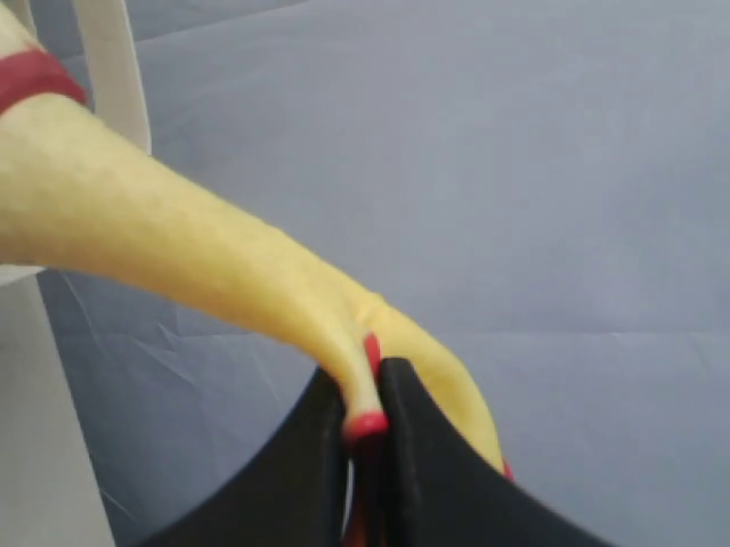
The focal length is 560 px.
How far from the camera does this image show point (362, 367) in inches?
4.28

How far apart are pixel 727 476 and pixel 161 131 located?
50.0 centimetres

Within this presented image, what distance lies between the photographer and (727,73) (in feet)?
1.119

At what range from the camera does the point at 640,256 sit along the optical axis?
376mm

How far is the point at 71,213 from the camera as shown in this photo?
12.8 cm

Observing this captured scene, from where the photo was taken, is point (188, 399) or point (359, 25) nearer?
point (359, 25)

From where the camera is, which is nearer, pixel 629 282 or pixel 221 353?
pixel 629 282

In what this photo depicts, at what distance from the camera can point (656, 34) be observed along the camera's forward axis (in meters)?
0.350

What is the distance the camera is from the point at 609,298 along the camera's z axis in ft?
1.273

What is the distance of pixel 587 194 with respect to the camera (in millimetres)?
380

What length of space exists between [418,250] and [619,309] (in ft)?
0.477

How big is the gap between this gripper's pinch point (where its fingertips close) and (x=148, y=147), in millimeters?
201

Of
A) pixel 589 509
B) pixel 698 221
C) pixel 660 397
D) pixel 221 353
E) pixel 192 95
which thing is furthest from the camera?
pixel 221 353

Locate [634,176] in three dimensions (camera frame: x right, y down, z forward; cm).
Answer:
(17.6, -4.8, 36.8)

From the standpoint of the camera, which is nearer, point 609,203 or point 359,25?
point 609,203

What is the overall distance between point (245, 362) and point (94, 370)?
0.171 m

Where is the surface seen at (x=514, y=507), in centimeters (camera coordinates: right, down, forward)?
(1.8, 3.1, 6.7)

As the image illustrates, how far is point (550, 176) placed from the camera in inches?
15.18

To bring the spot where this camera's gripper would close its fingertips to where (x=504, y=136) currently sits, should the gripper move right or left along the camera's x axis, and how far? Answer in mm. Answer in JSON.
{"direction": "right", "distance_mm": 99}

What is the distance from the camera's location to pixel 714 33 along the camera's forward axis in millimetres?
340

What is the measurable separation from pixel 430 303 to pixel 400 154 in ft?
0.381

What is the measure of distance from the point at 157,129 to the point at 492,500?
0.473 m

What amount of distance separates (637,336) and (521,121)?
16.7 cm

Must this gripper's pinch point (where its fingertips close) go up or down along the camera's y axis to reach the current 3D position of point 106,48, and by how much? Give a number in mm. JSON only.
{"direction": "up", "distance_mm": 126}

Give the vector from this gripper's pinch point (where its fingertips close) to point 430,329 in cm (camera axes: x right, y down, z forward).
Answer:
(5.3, 3.1, 31.7)

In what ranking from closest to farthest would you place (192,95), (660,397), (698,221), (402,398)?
(402,398)
(698,221)
(660,397)
(192,95)

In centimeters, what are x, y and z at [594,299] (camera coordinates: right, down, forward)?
(16.0, 3.4, 39.1)
